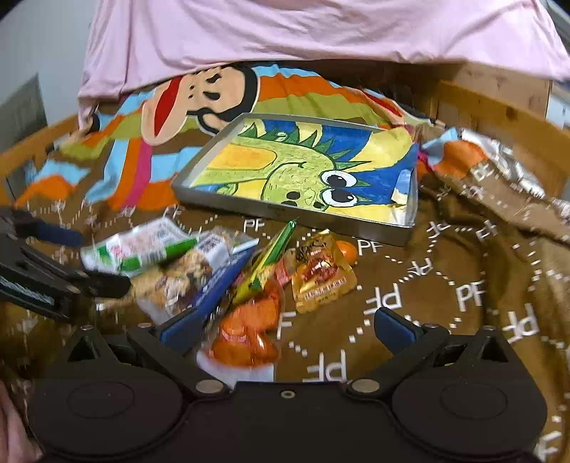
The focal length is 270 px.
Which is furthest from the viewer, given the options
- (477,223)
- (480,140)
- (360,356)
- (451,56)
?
(451,56)

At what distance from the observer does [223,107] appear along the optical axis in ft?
1.724

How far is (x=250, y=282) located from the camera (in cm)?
23.5

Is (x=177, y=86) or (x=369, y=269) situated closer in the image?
(x=369, y=269)

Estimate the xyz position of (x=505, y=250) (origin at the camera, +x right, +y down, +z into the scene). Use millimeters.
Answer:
(198, 4, 183)

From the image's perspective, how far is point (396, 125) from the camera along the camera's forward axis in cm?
45.1

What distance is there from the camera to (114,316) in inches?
9.35

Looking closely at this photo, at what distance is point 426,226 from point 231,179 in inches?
12.09

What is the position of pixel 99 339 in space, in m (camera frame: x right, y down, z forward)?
(-0.062, 0.031, 0.067)

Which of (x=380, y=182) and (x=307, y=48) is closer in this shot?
(x=380, y=182)

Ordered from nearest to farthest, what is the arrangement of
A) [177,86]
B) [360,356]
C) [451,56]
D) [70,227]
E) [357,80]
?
[360,356] → [70,227] → [451,56] → [177,86] → [357,80]

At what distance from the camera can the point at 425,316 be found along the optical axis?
0.196 m

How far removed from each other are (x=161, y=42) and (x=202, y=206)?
0.657 m

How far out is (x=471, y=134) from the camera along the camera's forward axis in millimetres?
329

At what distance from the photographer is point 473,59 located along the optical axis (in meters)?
0.377

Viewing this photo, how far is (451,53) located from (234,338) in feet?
2.257

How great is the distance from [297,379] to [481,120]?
540 millimetres

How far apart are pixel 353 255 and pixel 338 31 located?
55.5 centimetres

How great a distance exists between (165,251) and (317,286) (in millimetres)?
189

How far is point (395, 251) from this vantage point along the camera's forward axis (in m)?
0.293

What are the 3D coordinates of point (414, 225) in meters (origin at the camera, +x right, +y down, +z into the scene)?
(0.157, -0.025, 0.307)

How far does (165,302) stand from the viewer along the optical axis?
0.241m

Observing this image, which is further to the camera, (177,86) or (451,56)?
(177,86)
